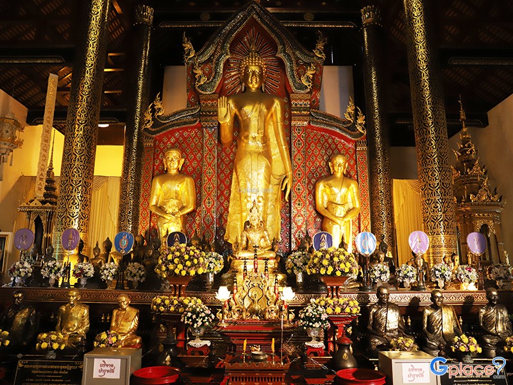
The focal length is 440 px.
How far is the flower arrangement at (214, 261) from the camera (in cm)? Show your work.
Edge pixels: (214, 251), (214, 274)
True size: about 32.7 cm
Size in pixels = 274 - 251 = 23 px
Distance = focal length * true size / size in pixels = 440 * 32.7 / 23 = 625.6 cm
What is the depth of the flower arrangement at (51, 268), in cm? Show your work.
Edge pixels: (40, 269), (64, 269)
True size: about 35.2 cm
Size in pixels = 64 - 40 = 24 px
Distance = focal length * true size / size in pixels = 440 * 35.2 / 24 = 645.3 cm
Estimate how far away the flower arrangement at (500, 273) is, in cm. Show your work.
Edge pixels: (489, 272), (511, 272)
True size: about 37.3 cm
Size in pixels = 511 - 489 = 22 px
Distance = focal length * true size / size in pixels = 440 * 37.3 / 22 = 746.0 cm
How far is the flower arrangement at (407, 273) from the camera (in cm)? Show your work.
Edge pixels: (396, 273), (416, 273)
True size: about 30.4 cm
Size in pixels = 416 - 396 = 20 px
Distance = focal length * true size / size in pixels = 440 * 30.4 / 20 = 668.8 cm
